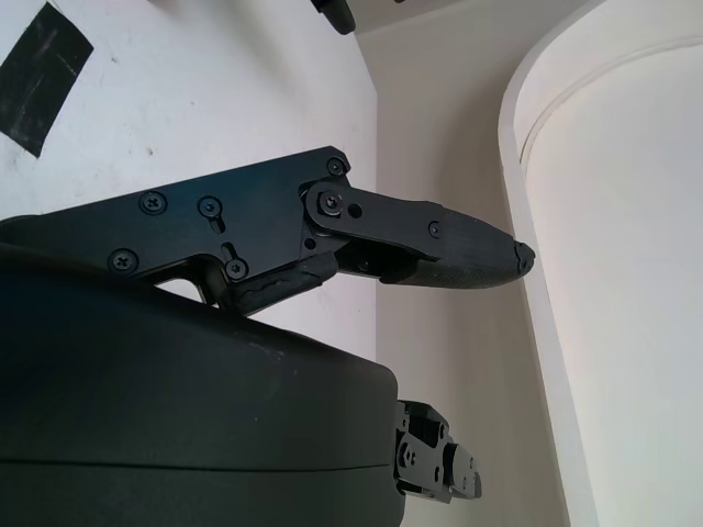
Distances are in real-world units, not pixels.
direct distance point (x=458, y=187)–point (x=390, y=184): 14 cm
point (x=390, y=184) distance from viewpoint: 89 cm
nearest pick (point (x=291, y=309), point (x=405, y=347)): point (x=291, y=309)
